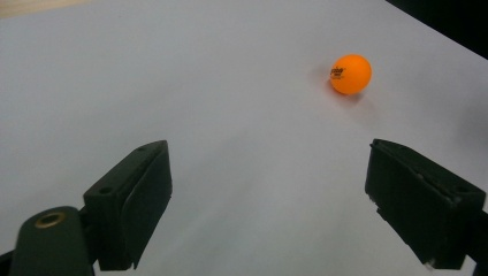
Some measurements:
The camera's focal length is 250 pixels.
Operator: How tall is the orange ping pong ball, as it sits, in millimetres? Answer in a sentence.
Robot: Its top is 37 millimetres up.
